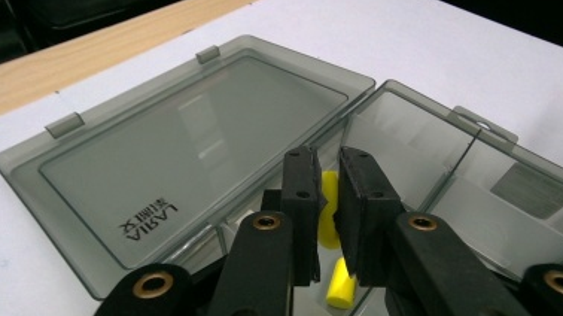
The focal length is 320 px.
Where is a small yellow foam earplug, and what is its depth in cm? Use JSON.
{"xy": [340, 297], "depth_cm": 15.0}
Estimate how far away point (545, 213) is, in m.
0.192
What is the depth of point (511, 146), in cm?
18.7
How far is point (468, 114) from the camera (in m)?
0.208
